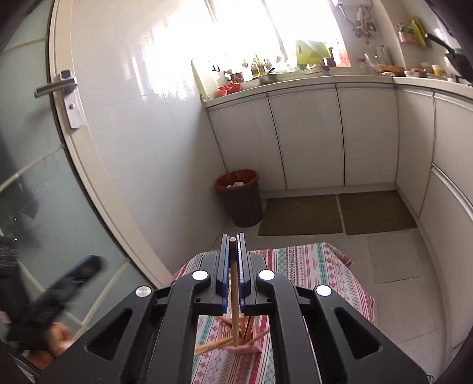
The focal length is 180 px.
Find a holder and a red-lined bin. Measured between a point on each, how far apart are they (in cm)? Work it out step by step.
Holder: at (242, 348), depth ~ 25.1 cm
Red-lined bin: at (239, 198), depth ~ 100.5 cm
Gap across the image ~ 27.4 cm
Depth gap = 100.5 - 25.1 = 75.4 cm
Straight-line distance = sqrt(gap across the image**2 + depth gap**2) = sqrt(27.4**2 + 75.4**2) = 80.2 cm
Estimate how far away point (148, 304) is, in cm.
5.6
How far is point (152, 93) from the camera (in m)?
0.649
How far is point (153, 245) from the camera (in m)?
0.653
